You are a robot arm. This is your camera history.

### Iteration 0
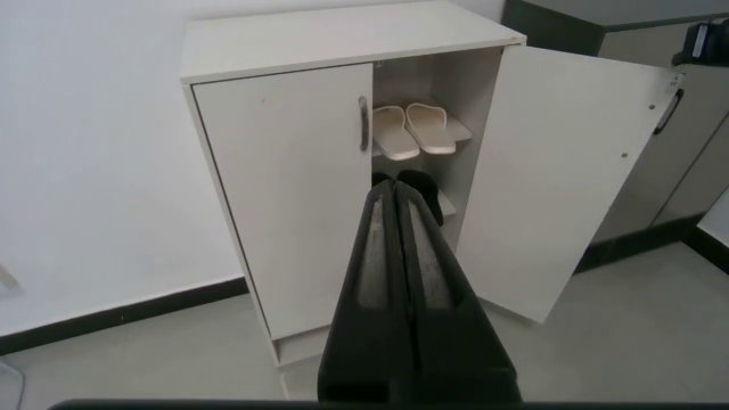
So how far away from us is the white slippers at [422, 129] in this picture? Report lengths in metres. 0.703
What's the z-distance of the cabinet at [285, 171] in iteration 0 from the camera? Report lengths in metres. 0.552
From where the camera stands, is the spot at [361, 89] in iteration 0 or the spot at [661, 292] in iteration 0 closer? spot at [361, 89] in iteration 0

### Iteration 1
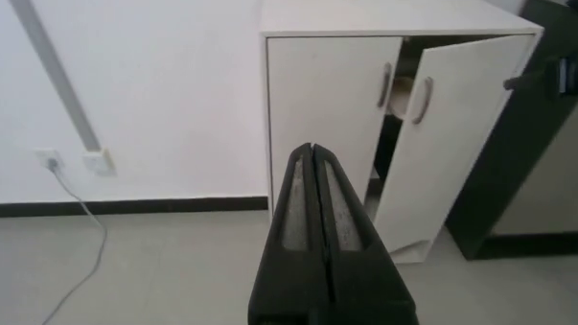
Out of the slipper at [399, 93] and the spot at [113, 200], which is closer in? slipper at [399, 93]
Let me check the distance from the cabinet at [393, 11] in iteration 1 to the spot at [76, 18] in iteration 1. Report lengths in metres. 0.715
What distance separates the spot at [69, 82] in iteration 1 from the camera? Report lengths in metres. 0.832
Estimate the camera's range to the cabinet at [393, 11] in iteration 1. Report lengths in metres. 0.616
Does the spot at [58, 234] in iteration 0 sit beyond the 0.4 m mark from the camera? yes
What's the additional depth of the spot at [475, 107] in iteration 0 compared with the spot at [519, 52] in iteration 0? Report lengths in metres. 0.135
